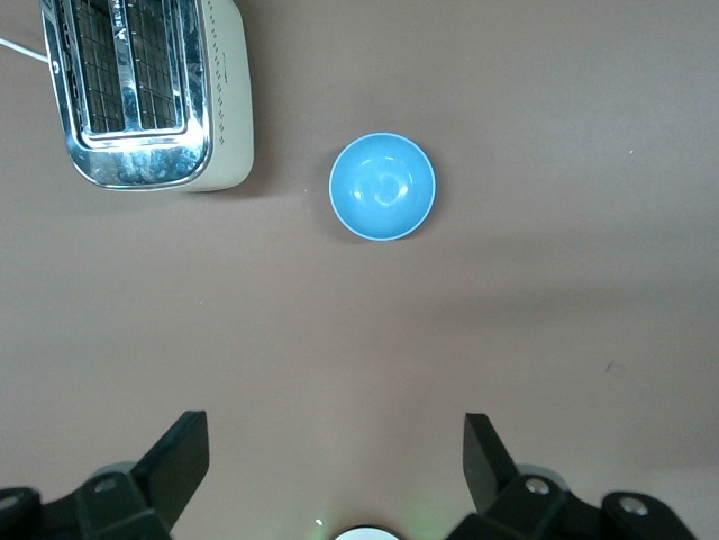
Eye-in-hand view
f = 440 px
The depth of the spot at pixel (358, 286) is 63 cm.
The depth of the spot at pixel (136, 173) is 44 cm.
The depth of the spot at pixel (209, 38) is 43 cm.
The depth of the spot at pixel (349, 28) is 57 cm.
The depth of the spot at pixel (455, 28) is 56 cm.
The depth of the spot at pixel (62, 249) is 64 cm.
